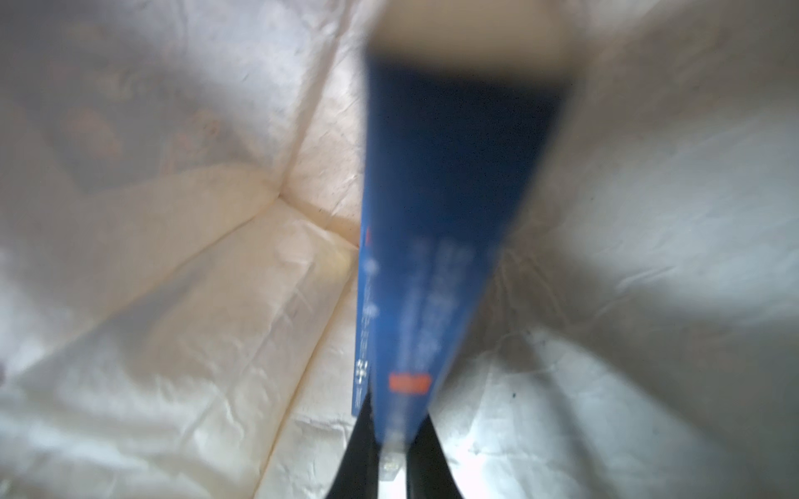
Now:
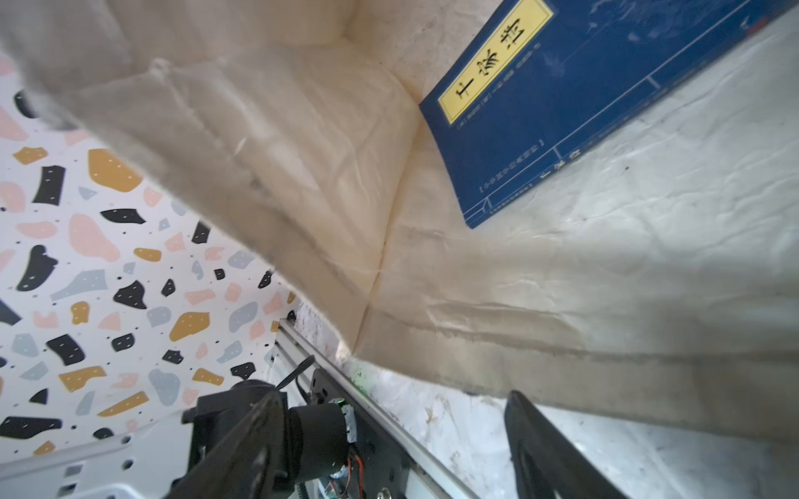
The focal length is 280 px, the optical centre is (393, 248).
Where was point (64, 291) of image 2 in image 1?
out of view
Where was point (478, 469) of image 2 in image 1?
out of view
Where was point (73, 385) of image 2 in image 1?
out of view
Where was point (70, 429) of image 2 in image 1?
out of view
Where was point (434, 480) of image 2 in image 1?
out of view
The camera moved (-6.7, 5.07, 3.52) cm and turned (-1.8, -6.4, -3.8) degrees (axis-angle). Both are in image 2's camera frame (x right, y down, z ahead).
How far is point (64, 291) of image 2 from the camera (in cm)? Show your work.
In image 1: out of view, so can't triangulate
Depth ≈ 39.9 cm
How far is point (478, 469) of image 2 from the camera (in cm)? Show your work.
In image 1: out of view, so can't triangulate
Depth ≈ 19.7 cm
